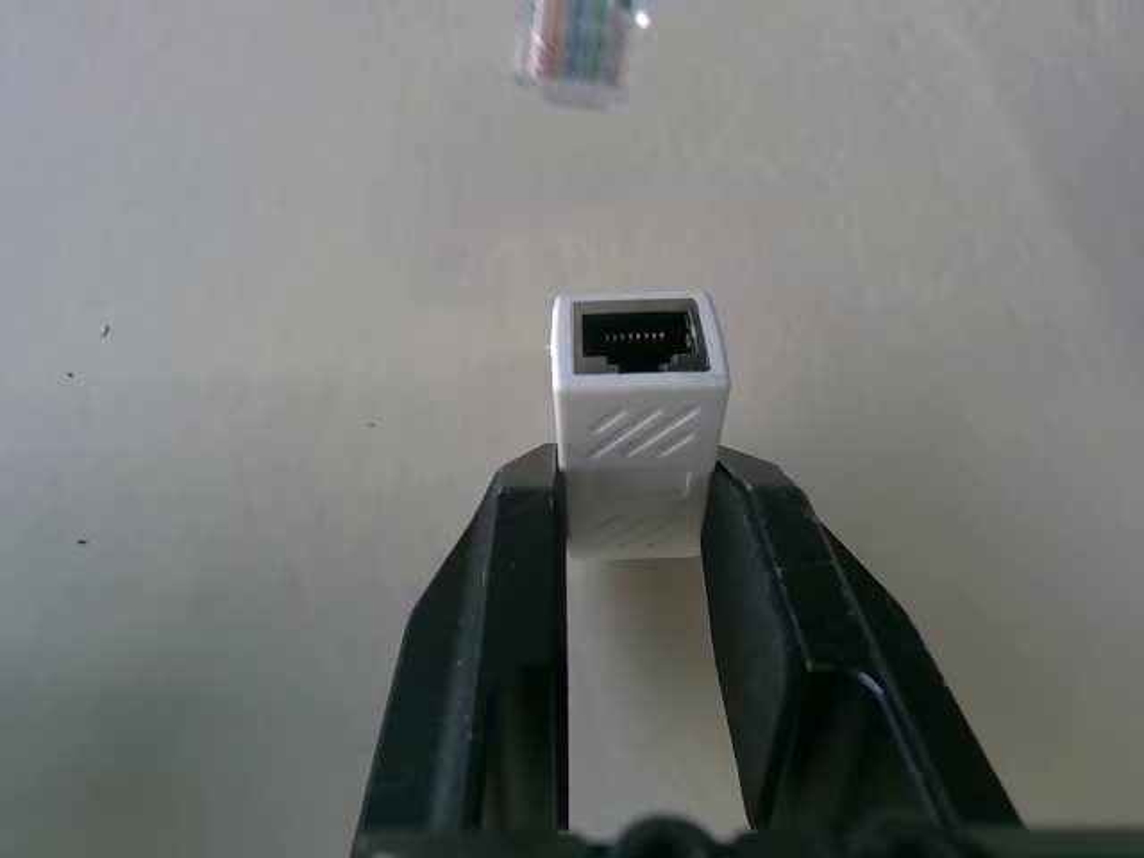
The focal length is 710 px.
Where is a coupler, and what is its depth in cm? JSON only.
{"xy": [637, 385], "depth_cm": 8.2}
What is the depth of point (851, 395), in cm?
12.0
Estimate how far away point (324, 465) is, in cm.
11.5
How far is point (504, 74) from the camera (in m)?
0.146
